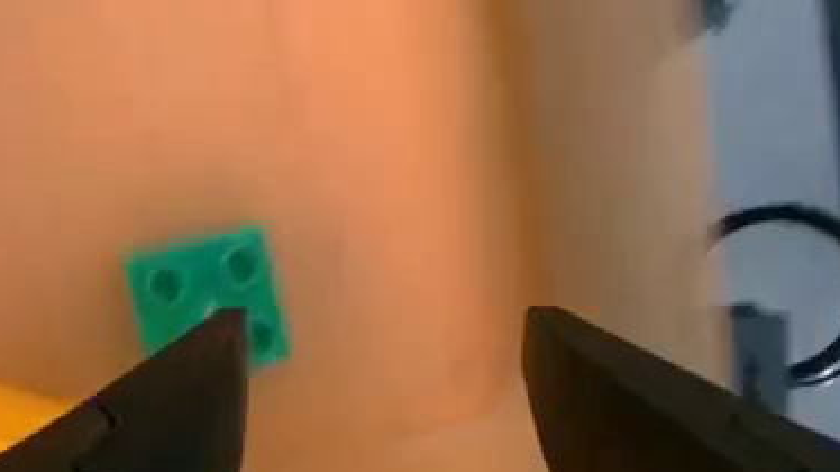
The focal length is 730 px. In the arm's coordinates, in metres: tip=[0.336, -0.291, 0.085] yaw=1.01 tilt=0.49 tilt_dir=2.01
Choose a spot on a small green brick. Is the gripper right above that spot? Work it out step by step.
Small green brick: pixel (201, 275)
Going straight down, the gripper lands at: (277, 300)
Offset right in the picture ~ -0.021 m
Offset up in the picture ~ 0.008 m
Picture right, in the arm's axes = (cos(yaw), sin(yaw)) = (cos(1.01), sin(1.01)) = (0.532, 0.847)
Picture up, in the arm's axes = (-sin(yaw), cos(yaw)) = (-0.847, 0.532)
Move = offset right * picture right + offset up * picture up = -0.021 * (0.532, 0.847) + 0.008 * (-0.847, 0.532) = (-0.018, -0.014) m
Goal = tip + move = (0.336, -0.291) + (-0.018, -0.014) = (0.318, -0.305) m
Distance to move = sqrt((-0.018)**2 + (-0.014)**2) = 0.023 m
Lined up (within 0.02 m)? 0.023 >= 0.02, so no
